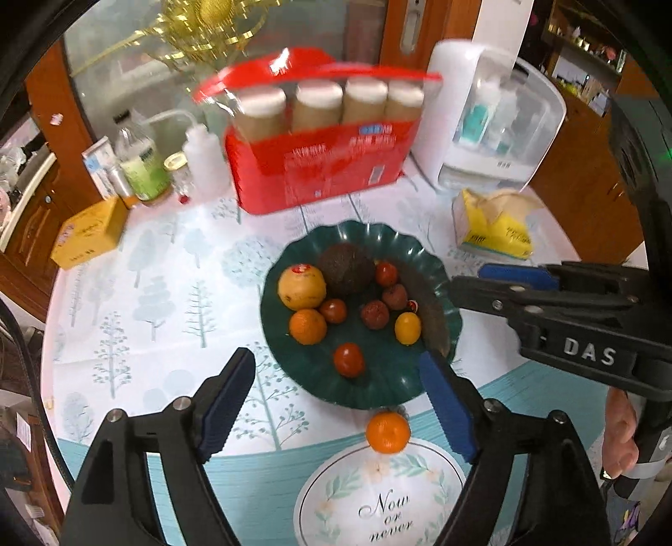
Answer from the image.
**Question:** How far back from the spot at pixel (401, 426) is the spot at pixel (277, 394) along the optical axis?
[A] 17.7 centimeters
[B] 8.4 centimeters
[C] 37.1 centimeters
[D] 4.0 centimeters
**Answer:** [D]

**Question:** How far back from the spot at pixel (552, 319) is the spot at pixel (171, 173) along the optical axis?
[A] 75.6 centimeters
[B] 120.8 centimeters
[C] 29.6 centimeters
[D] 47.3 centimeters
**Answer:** [C]

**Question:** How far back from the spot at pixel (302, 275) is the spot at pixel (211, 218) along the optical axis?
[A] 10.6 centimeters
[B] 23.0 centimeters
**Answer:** [A]

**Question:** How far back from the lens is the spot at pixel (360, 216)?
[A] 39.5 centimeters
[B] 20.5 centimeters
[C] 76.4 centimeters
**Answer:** [A]

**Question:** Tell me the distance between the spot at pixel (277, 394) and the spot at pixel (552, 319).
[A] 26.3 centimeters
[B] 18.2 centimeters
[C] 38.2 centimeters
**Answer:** [A]

